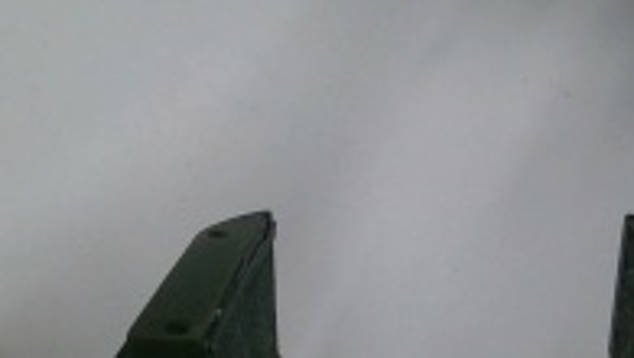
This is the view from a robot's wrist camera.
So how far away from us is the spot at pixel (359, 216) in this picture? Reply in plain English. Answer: Its depth is about 18.0 cm.
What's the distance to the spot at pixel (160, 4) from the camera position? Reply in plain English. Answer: 20.3 cm, roughly.
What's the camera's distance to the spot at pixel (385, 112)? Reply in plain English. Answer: Roughly 19.7 cm.
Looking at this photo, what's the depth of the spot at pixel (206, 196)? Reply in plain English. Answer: Depth: 17.7 cm.
